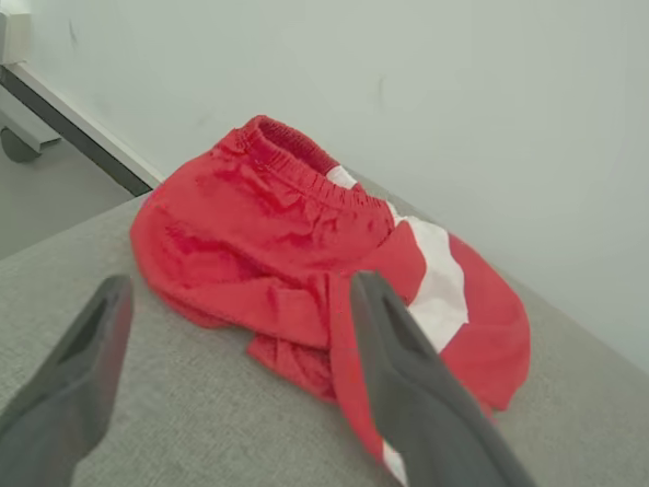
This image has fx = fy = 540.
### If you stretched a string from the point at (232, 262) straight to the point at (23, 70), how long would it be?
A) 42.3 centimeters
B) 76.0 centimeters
B

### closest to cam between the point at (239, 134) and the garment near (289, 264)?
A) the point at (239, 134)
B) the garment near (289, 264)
B

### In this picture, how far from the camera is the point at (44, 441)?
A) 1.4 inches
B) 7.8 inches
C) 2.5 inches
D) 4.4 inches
C

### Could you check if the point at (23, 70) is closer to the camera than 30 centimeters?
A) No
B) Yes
A

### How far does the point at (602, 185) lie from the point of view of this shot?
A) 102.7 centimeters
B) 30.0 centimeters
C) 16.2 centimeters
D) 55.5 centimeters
D

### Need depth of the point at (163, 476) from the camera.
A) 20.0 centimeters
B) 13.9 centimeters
A

